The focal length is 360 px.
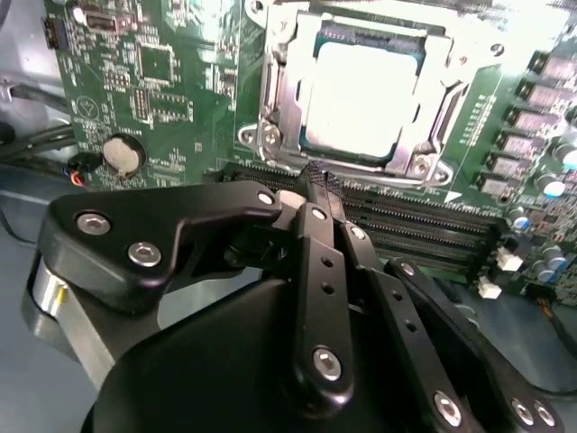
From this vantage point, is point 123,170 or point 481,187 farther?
point 123,170

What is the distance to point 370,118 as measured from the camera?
0.150 metres

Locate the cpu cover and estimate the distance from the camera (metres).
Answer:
[271, 89], 0.153 metres

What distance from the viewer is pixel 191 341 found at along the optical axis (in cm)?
6.4

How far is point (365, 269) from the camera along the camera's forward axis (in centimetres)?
10.2

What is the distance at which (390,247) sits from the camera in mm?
194

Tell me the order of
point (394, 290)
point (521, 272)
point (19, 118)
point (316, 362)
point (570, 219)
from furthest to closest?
point (19, 118) → point (521, 272) → point (570, 219) → point (394, 290) → point (316, 362)

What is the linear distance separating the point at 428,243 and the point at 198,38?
0.488ft

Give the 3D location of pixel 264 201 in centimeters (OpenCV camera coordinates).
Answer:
(-0.7, -0.4, 11.1)

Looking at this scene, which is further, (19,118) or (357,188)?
(19,118)

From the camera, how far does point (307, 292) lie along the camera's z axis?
77 millimetres

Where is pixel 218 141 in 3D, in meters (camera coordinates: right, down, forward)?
(-0.034, -0.037, 0.178)

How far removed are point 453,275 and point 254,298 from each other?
0.154 meters

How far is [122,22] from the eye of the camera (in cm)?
14.6

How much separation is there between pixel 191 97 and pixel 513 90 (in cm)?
13.8

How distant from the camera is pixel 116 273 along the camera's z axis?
0.066m

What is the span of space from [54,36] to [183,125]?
6.7cm

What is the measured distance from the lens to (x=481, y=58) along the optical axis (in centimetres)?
13.5
